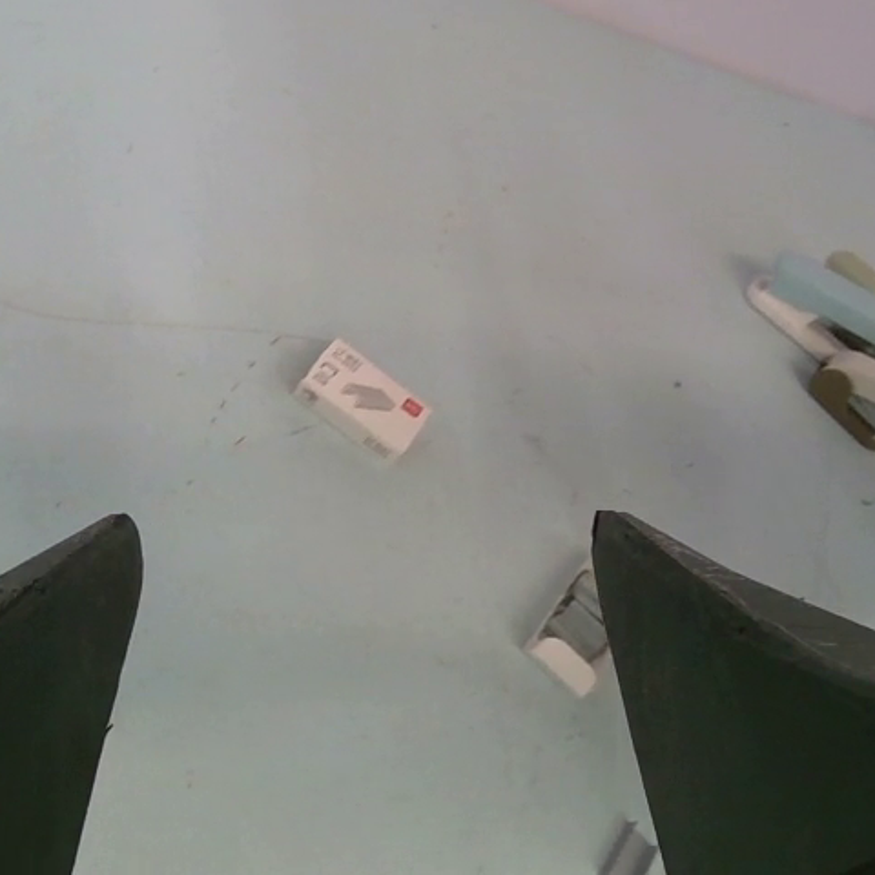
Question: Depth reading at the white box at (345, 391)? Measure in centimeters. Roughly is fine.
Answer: 34 cm

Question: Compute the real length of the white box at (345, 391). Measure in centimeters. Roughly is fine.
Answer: 5 cm

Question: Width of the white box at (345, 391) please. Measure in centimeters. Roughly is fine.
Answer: 3 cm

